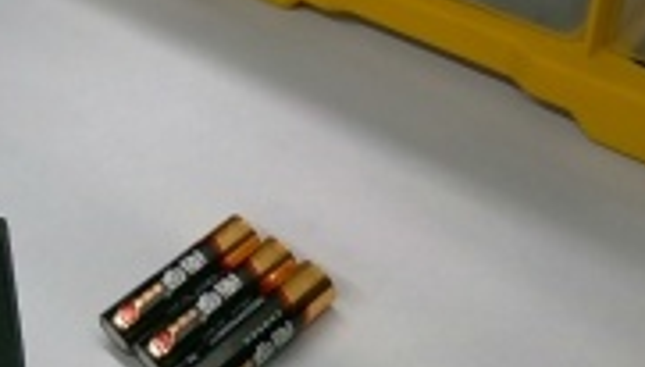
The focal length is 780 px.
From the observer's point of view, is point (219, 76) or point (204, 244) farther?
point (219, 76)

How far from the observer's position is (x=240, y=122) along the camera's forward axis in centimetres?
27.7

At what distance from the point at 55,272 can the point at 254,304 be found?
68 mm

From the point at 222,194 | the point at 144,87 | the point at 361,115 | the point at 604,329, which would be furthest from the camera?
the point at 144,87

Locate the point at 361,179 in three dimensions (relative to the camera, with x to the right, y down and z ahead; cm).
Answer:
(1.3, -0.1, 25.0)

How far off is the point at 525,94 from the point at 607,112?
0.038 meters

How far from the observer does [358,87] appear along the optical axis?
28.6cm

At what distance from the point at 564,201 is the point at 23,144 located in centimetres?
18.7

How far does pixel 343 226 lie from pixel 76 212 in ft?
0.286

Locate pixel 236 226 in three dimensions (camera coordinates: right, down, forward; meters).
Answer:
(-0.025, 0.012, 0.224)

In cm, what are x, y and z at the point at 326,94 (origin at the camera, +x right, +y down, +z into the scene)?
(0.1, -3.3, 28.6)

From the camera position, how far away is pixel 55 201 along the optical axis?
255 mm

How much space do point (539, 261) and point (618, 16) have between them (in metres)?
0.082

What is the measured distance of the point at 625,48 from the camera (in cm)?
24.3

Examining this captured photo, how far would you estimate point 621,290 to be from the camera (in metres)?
0.210

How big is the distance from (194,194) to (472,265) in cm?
9.2

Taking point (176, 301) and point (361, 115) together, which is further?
point (361, 115)

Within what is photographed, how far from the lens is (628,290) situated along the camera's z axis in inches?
8.25

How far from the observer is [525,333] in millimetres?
202

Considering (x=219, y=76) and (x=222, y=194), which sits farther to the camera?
(x=219, y=76)

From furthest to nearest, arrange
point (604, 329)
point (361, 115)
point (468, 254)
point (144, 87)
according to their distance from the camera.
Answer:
point (144, 87) → point (361, 115) → point (468, 254) → point (604, 329)

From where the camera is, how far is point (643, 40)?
0.237 meters

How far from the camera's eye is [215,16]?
333 millimetres
